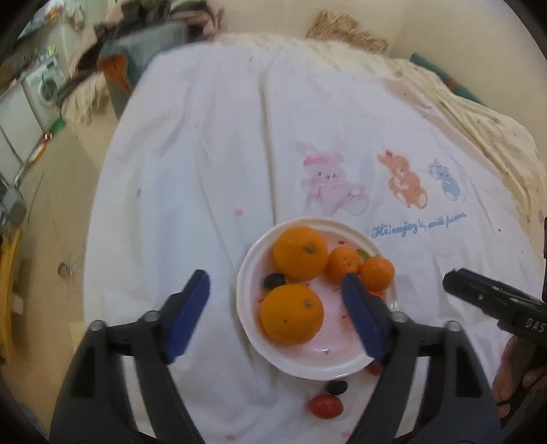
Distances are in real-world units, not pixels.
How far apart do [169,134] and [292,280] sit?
11.26 inches

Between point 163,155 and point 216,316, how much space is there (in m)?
0.23

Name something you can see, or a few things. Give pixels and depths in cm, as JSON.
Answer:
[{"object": "dark grape", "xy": [274, 281], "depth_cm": 22.3}]

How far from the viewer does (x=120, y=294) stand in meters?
0.17

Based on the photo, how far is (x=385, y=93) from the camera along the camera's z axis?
0.57 metres

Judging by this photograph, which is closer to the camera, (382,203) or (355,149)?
(382,203)

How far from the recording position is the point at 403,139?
0.43 metres

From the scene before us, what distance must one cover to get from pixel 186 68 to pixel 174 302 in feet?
1.60

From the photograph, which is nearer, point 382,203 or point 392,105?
point 382,203

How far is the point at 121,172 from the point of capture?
244mm

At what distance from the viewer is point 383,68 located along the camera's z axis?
2.447 feet

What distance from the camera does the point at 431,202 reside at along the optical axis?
33.5 centimetres

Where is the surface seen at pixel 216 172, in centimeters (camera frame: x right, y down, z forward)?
(-8.6, -6.8, 29.5)

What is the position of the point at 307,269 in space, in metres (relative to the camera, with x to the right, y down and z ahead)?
(0.034, 0.054, 0.216)

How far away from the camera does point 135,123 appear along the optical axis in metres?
0.26

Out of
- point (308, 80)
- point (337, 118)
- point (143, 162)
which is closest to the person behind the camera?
point (143, 162)

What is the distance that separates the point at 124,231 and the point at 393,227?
38.1 cm

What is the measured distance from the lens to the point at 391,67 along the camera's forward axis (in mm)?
789
